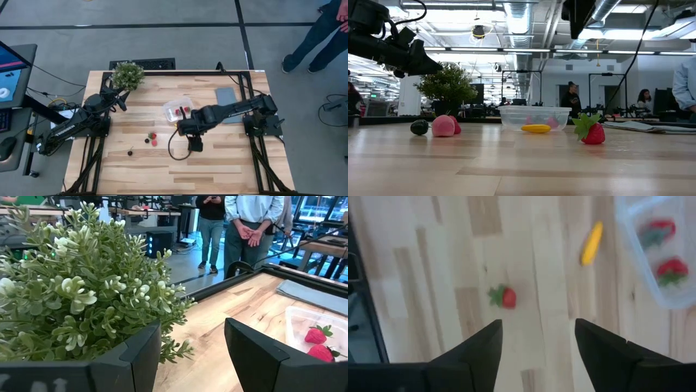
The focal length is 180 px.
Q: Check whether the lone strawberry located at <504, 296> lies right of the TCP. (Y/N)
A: N
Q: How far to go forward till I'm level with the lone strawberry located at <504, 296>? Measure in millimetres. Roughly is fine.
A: about 148 mm
